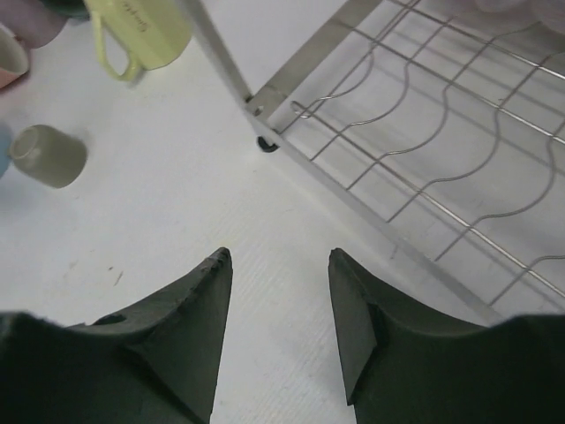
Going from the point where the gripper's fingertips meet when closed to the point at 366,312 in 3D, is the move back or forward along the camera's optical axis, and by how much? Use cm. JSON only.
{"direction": "back", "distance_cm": 6.6}

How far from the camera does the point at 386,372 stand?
0.226 feet

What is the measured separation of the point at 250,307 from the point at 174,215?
12.7 centimetres

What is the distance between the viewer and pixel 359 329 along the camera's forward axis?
91 mm

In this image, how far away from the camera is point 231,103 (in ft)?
1.223

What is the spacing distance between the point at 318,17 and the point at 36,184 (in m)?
0.398

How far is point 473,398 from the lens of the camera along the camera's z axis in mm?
44

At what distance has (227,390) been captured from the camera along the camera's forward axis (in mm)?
274

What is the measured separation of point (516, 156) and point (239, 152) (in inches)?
9.50

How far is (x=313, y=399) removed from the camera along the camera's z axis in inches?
9.92

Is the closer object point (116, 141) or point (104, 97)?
point (116, 141)

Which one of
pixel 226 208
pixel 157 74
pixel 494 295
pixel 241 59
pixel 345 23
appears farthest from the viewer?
pixel 157 74

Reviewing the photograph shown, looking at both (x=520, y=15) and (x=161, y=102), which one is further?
(x=161, y=102)

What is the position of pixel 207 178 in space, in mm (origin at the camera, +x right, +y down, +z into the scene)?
(-77, -36, 349)

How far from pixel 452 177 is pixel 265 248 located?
6.51 inches

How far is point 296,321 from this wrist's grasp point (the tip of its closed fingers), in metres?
0.143

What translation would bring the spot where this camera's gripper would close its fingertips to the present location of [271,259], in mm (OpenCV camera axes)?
(-9, 21, 150)

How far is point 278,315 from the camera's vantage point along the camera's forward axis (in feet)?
0.922

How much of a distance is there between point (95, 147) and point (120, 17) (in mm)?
150

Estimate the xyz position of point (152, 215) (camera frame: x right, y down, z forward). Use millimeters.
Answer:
(-137, 2, 356)

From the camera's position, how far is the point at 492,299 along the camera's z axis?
0.778 feet

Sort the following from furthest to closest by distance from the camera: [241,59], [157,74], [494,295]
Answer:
[157,74] → [241,59] → [494,295]

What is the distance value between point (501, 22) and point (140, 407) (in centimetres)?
35.4

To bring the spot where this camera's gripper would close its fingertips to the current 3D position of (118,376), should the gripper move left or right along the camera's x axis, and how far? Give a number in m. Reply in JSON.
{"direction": "left", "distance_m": 0.025}

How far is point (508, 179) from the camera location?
10.26 inches

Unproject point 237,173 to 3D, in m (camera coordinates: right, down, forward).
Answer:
(-0.046, -0.040, 0.340)

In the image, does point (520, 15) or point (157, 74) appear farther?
point (157, 74)
